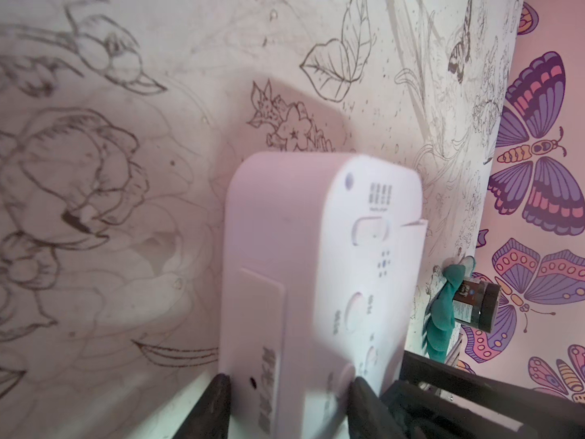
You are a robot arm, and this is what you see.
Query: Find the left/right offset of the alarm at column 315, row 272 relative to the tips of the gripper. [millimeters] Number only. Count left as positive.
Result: -6
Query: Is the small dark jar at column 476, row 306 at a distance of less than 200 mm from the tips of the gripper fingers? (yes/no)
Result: no
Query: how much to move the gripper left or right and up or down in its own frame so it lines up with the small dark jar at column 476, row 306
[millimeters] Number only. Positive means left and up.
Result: -269, -171
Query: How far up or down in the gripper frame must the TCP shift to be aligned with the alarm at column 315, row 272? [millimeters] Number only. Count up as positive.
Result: 50
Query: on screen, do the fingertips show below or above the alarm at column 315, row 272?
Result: below
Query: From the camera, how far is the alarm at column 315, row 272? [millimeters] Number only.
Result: 69
